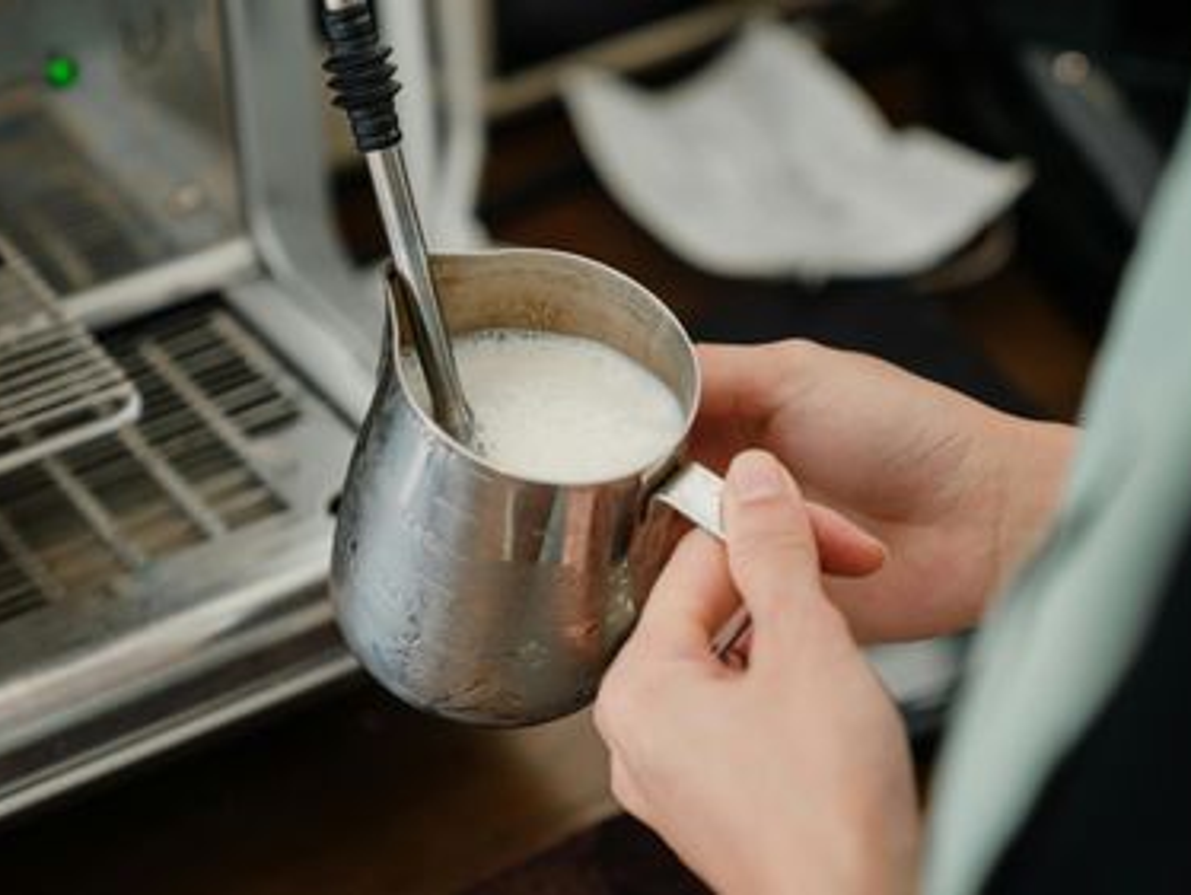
Is the breadth of the stainless steel milk pitcher seen at (498, 536) smaller than 14cm?
Yes
